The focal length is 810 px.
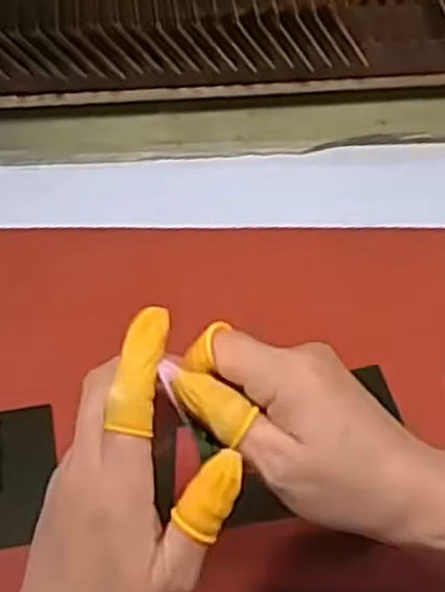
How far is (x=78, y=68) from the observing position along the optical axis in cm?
58.5

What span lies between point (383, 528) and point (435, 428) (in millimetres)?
191

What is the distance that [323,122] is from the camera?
65.0cm

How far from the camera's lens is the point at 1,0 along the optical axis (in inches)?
22.90

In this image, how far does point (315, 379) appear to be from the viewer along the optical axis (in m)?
0.31

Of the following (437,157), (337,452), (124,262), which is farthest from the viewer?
(437,157)

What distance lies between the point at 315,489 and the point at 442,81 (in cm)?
43.6

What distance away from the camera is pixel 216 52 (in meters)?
0.59

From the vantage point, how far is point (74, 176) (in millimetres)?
612

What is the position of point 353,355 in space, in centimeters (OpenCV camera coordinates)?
(8.3, 3.8, 51.6)

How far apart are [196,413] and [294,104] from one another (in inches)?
15.91

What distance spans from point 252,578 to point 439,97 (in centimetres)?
41.5

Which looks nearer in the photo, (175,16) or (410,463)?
(410,463)

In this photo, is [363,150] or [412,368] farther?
[363,150]

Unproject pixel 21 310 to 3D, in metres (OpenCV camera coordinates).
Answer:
(-0.134, 0.010, 0.537)

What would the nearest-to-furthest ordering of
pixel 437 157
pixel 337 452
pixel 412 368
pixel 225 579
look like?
pixel 337 452 → pixel 225 579 → pixel 412 368 → pixel 437 157

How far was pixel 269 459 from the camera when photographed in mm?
310

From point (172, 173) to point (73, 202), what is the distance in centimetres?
7.8

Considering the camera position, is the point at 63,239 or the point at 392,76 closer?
the point at 63,239

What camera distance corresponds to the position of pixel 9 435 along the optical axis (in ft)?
1.58

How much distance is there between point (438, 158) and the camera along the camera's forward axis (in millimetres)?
622

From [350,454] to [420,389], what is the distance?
0.21 m

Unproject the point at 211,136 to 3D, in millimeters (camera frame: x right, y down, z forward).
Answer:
(-9, -127, 643)
